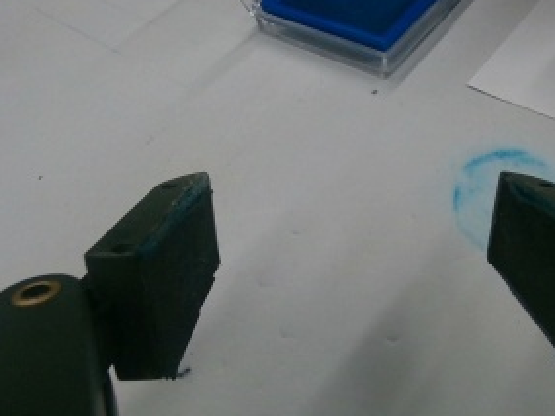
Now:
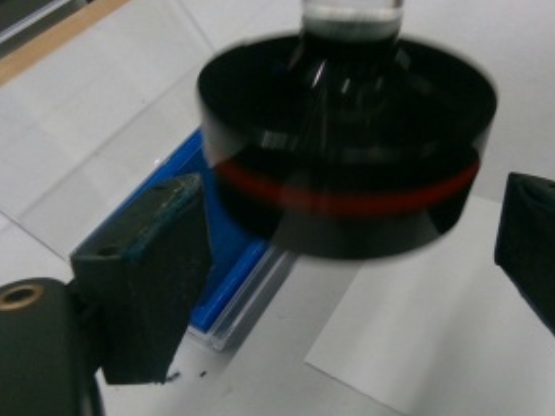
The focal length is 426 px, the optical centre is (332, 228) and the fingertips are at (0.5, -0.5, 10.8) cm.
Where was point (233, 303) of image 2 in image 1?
[407, 35]
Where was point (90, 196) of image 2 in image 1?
out of view
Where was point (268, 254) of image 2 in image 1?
out of view
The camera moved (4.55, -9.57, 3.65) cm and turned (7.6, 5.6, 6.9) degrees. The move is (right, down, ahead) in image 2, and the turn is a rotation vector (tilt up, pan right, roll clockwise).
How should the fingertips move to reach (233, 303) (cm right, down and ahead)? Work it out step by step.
Same point in image 1: (407, 35)
Lens distortion: small
Corrected for the turn = (407, 35) rotated by (-7.6, -5.6, -6.9) degrees = (343, 96)
Shift in y = 96 − 303 = -207 px
Pixels from centre = 96 − 228 = -132 px
Depth = (focal length × move down − pixels from centre × move ahead) ÷ shift = (426 × (-9.57) − (-132) × 3.65) ÷ (-207) = (-4076.82 − (-481.8)) ÷ (-207) = -3595.02 ÷ (-207) = 17.4 cm
Right of the camera = (x − centre x) × depth ÷ focal length = (233 − 332) × 17.4 ÷ 426 = -4.0 cm
Down from the camera = (y − centre y) × depth ÷ focal length = (303 − 228) × 17.4 ÷ 426 = 3.1 cm
From the fingertips = (right, down, depth) − fingertips = (-4.0, 3.1, 17.4) − (0.5, -0.5, 10.8) = (-4.5, 3.6, 6.6) cm
Between the fingers? no
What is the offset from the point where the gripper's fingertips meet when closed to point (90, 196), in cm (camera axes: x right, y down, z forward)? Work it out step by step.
Same point in image 1: out of view, so can't triangulate
Depth ≈ 22.9 cm
Right of the camera = (x − centre x) × depth ÷ focal length = (90 − 332) × 22.9 ÷ 426 = -13.0 cm
Down from the camera = (y − centre y) × depth ÷ focal length = (196 − 228) × 22.9 ÷ 426 = -1.7 cm
From the fingertips = (right, down, depth) − fingertips = (-13.0, -1.7, 22.9) − (0.5, -0.5, 10.8) = (-13.5, -1.2, 12.1) cm
Between the fingers? no
